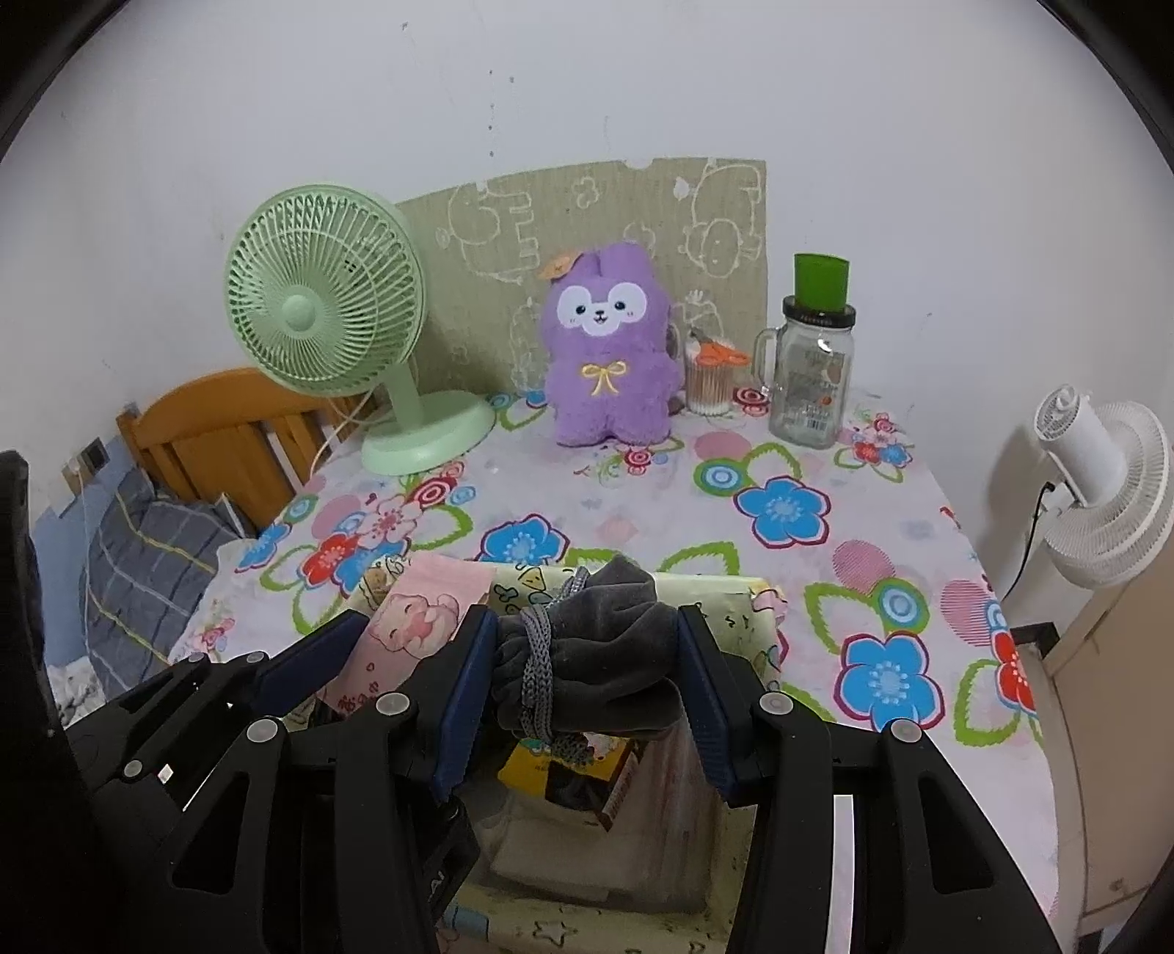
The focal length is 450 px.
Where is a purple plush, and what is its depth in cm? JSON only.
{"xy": [613, 379], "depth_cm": 42.1}
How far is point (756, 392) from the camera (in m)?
0.514
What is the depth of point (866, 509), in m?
0.336
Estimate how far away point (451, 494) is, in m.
0.430
